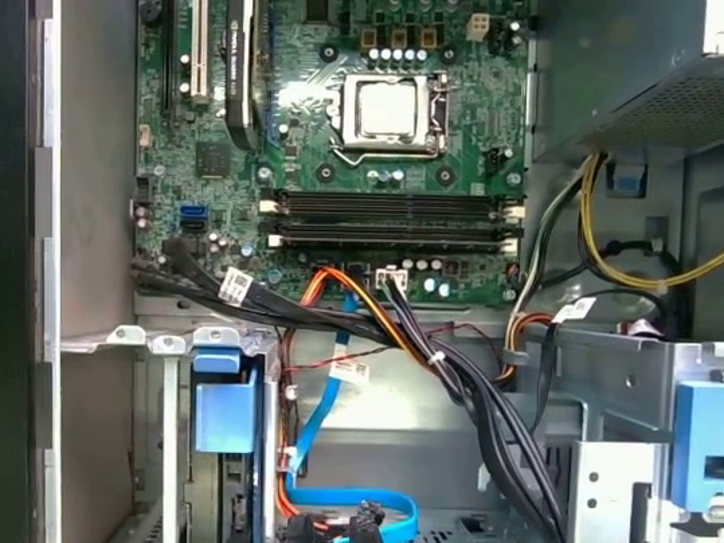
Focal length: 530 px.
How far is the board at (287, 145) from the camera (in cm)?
33.1
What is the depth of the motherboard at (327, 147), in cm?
33.1
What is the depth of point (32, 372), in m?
0.188
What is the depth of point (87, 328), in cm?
27.2
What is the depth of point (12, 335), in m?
0.184
